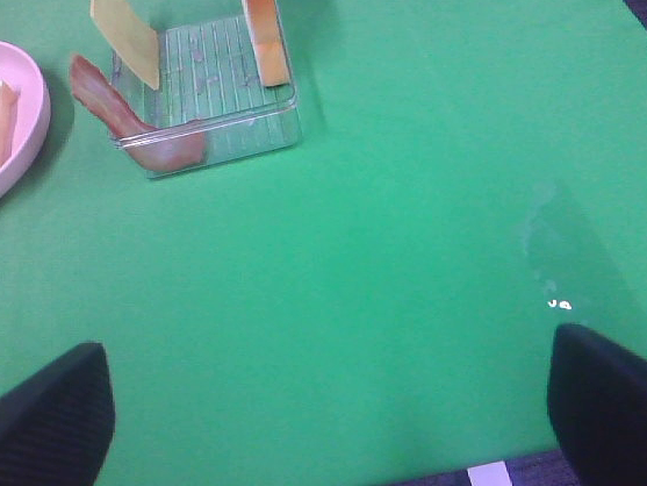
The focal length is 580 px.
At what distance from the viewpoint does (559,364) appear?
4.60 inches

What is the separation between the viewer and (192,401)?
33.9cm

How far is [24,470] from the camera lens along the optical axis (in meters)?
0.089

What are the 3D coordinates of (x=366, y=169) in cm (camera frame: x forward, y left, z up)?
(41.0, -3.1, 5.2)

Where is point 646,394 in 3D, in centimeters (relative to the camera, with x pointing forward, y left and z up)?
(9.0, -4.9, -2.3)

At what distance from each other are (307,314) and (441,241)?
0.321ft

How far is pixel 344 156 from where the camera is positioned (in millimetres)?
419

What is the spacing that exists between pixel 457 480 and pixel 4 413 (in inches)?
10.53

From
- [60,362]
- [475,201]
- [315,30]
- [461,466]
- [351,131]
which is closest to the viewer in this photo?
[60,362]

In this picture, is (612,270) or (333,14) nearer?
(612,270)

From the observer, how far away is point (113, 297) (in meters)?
0.382

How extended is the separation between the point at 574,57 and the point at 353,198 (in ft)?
0.675

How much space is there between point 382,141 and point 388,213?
64 mm

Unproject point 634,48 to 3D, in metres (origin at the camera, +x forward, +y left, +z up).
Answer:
(0.437, -0.234, 0.146)

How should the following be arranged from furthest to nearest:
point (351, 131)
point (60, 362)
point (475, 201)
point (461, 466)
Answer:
1. point (351, 131)
2. point (475, 201)
3. point (461, 466)
4. point (60, 362)

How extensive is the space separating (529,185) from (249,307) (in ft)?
0.656

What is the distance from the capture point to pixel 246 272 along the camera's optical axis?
0.379 metres

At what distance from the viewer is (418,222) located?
0.381 meters

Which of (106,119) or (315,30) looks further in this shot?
(315,30)

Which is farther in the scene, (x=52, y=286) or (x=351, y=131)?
(x=351, y=131)

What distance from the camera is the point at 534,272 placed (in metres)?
0.352

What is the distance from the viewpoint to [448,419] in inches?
12.39

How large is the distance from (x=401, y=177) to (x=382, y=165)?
17 mm
